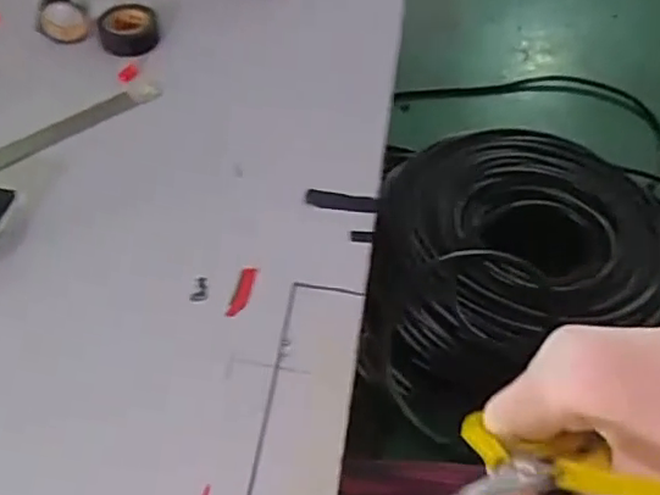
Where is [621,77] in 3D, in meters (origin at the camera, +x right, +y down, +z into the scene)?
(0.745, -0.435, 1.780)

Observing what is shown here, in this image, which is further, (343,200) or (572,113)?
(572,113)

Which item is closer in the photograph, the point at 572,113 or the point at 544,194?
the point at 544,194

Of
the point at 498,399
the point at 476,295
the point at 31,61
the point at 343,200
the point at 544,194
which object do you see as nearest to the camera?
the point at 498,399

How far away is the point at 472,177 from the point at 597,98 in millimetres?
743

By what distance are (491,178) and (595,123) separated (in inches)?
27.62

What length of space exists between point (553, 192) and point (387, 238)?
319 millimetres

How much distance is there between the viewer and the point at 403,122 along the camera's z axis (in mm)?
1676

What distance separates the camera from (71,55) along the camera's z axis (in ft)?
1.893

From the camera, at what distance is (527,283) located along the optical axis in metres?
1.056

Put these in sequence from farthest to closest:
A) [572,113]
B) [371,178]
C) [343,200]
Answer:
[572,113]
[371,178]
[343,200]

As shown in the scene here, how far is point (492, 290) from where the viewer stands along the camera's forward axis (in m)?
1.044

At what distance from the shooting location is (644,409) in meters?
0.297

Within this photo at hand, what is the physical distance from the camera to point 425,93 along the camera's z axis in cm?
169.0

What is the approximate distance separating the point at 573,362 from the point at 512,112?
60.15 inches

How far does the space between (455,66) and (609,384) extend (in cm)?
158.9

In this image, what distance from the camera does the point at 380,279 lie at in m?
1.068

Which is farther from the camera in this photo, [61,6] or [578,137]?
[578,137]

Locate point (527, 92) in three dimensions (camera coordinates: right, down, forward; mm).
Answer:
(498, -392, 1749)

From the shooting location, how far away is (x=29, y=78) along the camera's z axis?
55.6 centimetres

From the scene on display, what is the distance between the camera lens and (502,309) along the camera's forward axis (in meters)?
1.023

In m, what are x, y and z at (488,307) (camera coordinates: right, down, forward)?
(0.233, 0.089, 1.017)

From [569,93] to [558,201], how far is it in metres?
0.738
